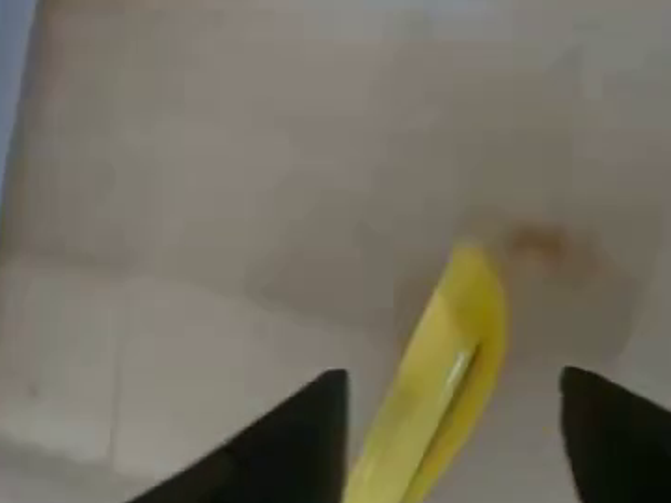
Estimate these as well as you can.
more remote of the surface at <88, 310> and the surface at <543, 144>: The surface at <88, 310>
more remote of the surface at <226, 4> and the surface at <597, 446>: The surface at <226, 4>
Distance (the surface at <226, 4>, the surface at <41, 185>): 50 millimetres
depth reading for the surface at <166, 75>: 113 millimetres
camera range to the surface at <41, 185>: 123 millimetres
